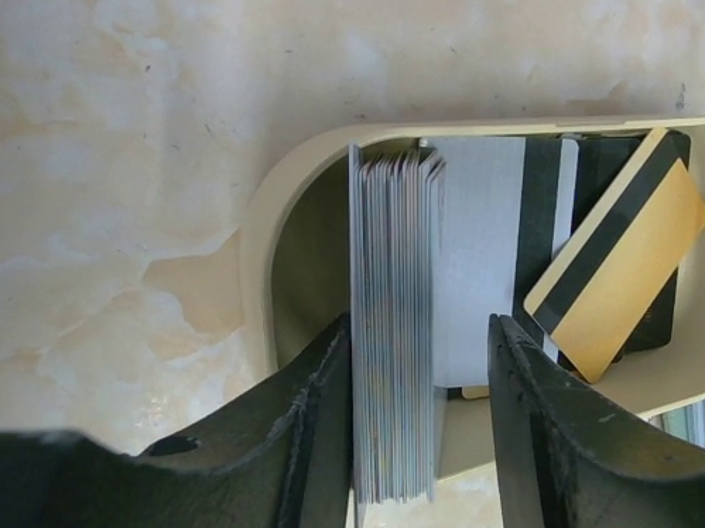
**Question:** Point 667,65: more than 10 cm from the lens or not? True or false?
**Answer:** true

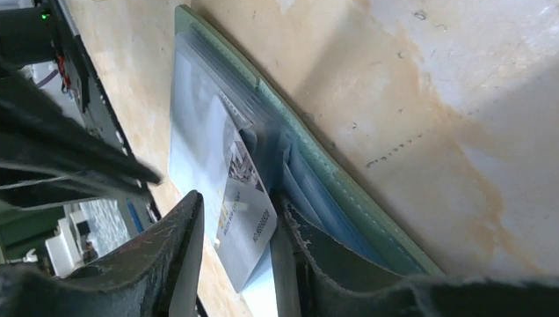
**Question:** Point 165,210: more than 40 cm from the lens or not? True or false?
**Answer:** false

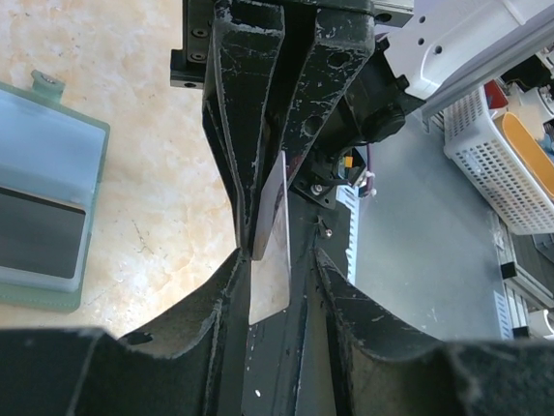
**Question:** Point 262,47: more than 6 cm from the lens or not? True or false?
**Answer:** true

